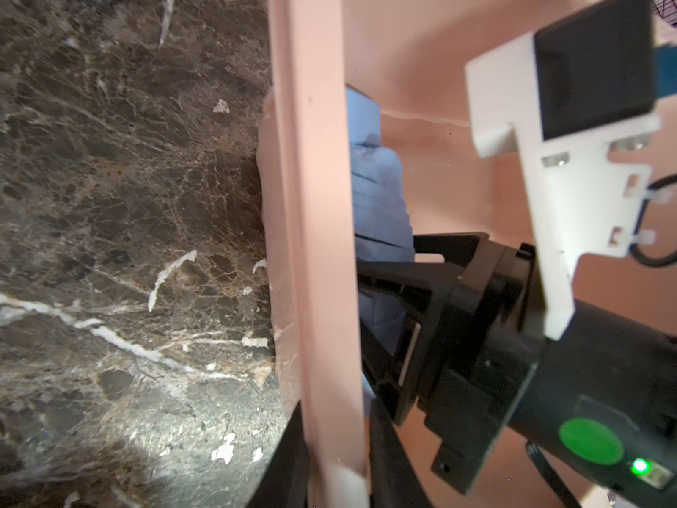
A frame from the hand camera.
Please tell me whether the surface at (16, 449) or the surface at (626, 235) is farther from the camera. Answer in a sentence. I'd go with the surface at (16, 449).
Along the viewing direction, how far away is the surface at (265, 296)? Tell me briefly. About 8.0 inches.
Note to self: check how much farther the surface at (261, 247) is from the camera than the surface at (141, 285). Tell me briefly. Around 1.2 inches, I think.
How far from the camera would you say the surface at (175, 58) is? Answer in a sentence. It's roughly 6.9 inches from the lens.
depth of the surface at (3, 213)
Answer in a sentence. The surface at (3, 213) sits about 5.6 inches away.
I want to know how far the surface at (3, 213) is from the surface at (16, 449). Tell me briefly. Around 4.5 inches.
